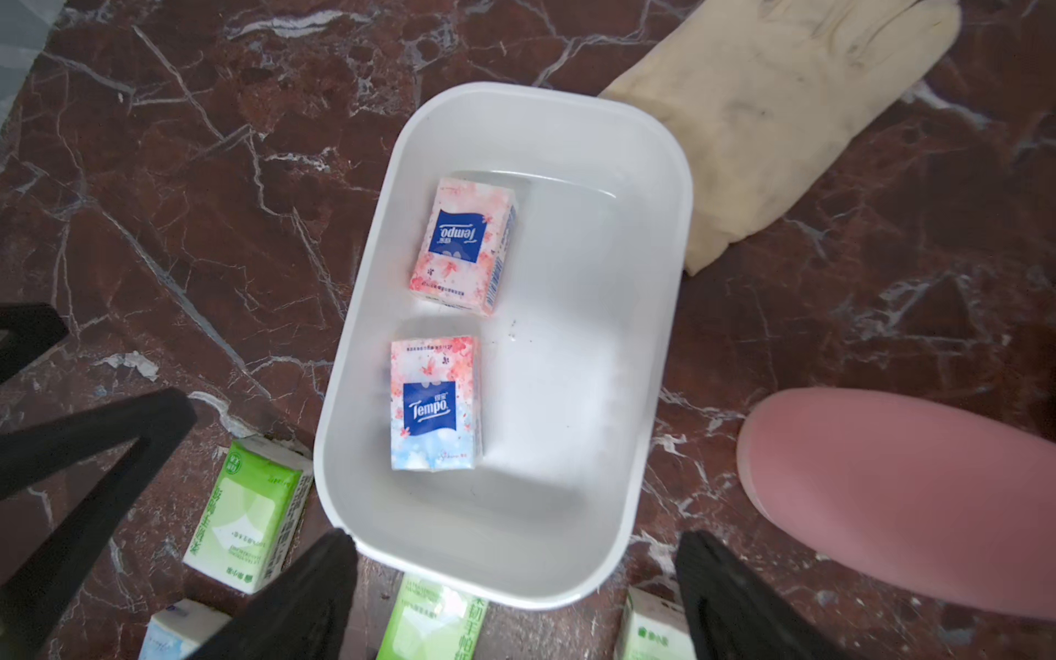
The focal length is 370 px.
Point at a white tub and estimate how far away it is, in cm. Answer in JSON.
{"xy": [515, 530], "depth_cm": 22.9}
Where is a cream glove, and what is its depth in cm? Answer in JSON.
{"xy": [768, 78], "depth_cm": 25.4}
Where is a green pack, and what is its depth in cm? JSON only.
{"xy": [438, 617], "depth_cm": 21.1}
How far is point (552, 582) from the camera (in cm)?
18.3
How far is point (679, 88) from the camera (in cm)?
26.0
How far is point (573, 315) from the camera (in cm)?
24.9
